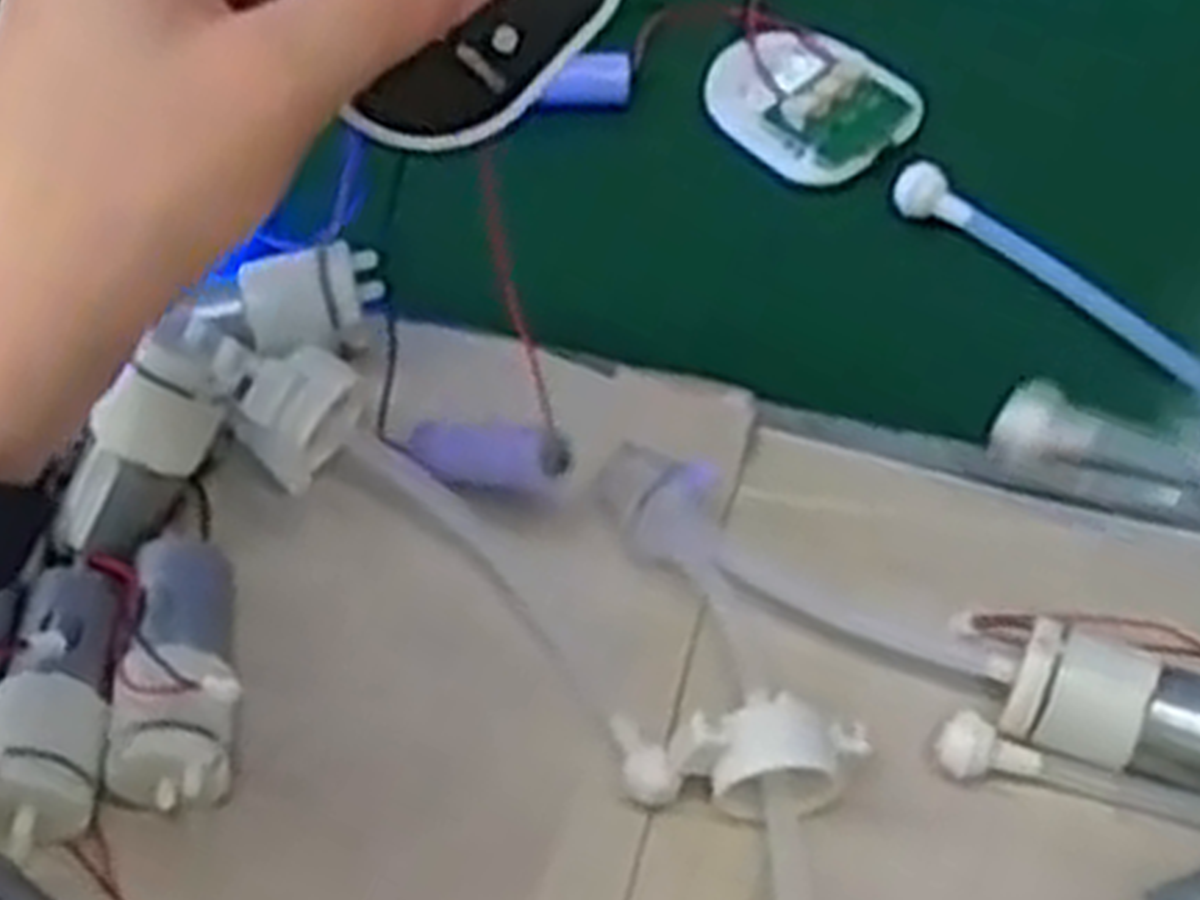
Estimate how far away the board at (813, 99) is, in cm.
53.2
